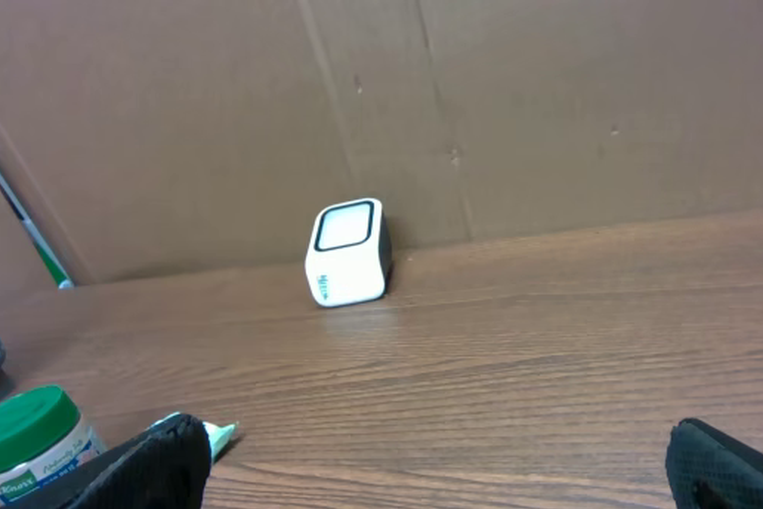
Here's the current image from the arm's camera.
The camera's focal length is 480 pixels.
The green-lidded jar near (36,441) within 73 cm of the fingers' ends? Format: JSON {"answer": true}
